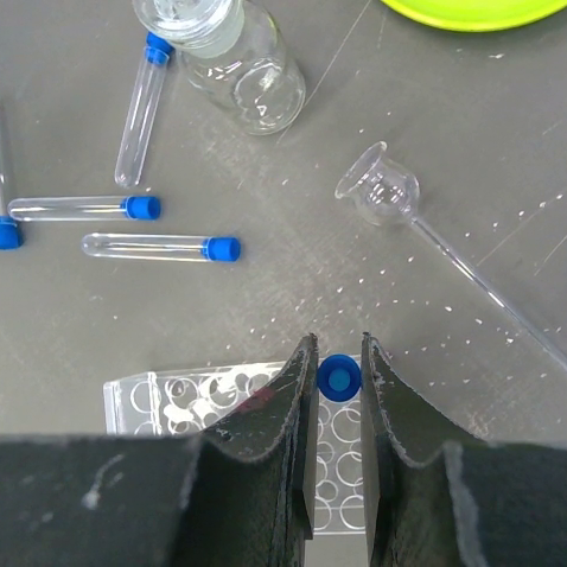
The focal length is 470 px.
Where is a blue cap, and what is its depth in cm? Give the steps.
Position in the image: (142, 208)
Edges: (121, 208), (160, 208)
Span in the image = 160 - 121 = 39 px
Real span ~ 2.0 cm
Distance from the camera = focal length * real span / span in the image = 470 * 2.0 / 39 = 24.1 cm
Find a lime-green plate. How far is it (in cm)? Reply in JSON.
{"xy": [466, 18], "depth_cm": 22.0}
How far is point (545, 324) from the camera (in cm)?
22.4
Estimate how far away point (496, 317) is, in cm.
22.7
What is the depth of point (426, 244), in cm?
23.4
